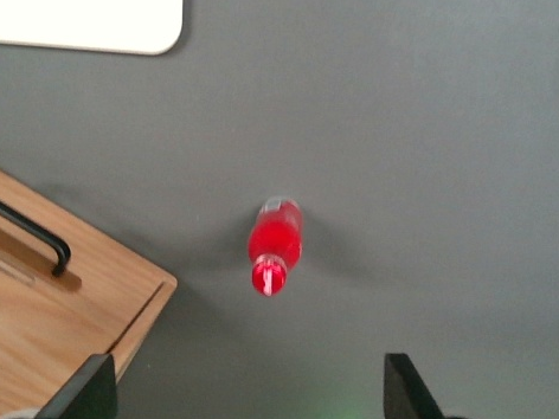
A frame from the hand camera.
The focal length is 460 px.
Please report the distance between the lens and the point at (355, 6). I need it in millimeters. 482 mm.
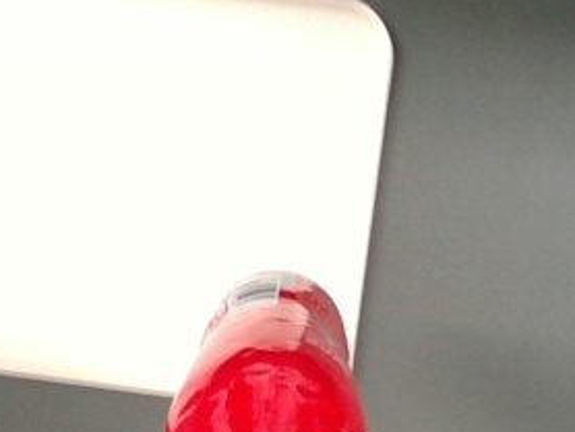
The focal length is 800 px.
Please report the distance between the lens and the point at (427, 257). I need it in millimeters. 526 mm.
